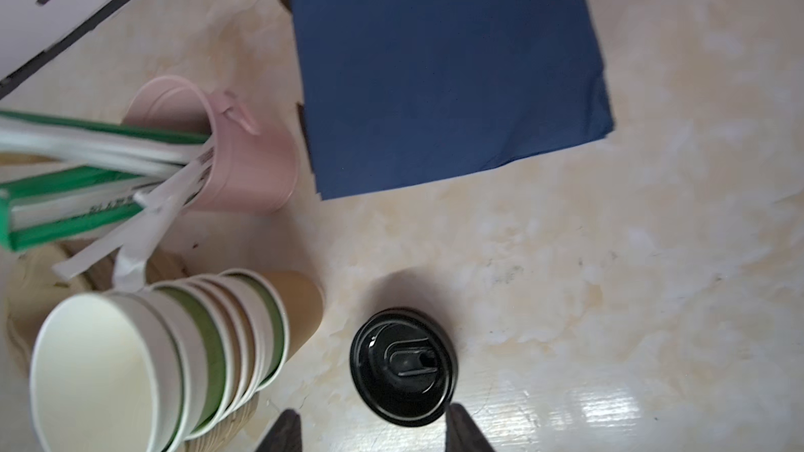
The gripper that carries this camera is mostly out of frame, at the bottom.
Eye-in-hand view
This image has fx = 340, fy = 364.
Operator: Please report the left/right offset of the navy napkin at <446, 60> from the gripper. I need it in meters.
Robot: 0.050m right, roughly.
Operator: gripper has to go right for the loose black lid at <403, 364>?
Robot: Yes.
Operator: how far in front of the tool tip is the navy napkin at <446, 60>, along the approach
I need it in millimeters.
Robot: 204mm forward.
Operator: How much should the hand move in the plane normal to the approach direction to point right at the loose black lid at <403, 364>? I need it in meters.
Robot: Shift 0.025m right and 0.139m down.
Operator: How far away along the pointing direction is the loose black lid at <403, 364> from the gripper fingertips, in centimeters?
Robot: 15.4cm.
